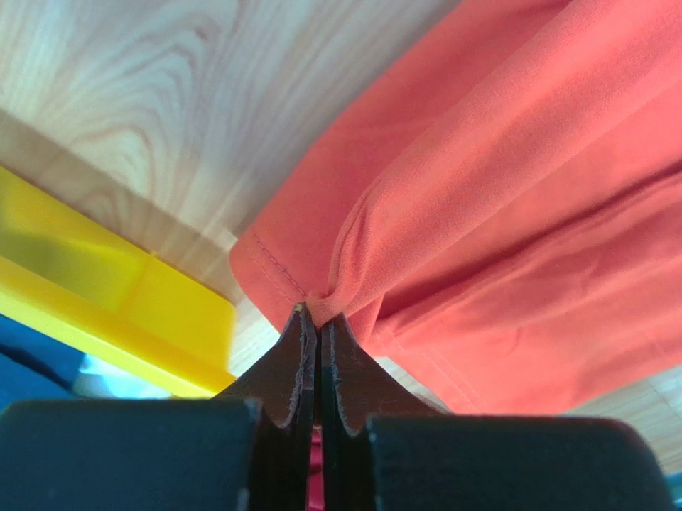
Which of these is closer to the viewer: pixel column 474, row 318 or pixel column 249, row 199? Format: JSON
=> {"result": "pixel column 249, row 199"}
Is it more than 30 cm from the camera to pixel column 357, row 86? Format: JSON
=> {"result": false}
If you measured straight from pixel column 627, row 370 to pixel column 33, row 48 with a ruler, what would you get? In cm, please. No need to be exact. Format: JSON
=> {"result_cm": 29}
